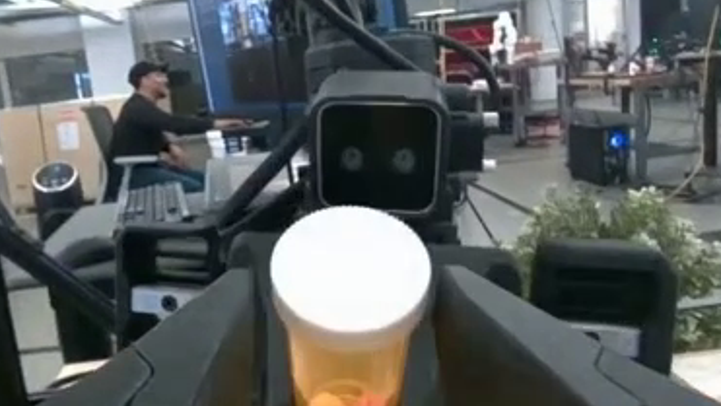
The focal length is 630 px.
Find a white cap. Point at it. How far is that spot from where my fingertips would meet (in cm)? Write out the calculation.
Where the fingertips would meet: pixel (349, 295), depth: about 10.9 cm
White cap: pixel (350, 261), depth: about 10.6 cm
Ahead = object depth - fingertip depth = 10.6 - 10.9 = -0.3 cm
Right of the fingertips: about 0.0 cm
Down from the fingertips: about -0.6 cm
Straight-line distance = sqrt(ahead^2 + right^2 + down^2) = sqrt((-0.3)^2 + 0.0^2 + (-0.6)^2) = 0.7 cm
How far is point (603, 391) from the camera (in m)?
0.07
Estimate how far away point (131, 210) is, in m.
1.28
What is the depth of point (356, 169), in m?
0.23
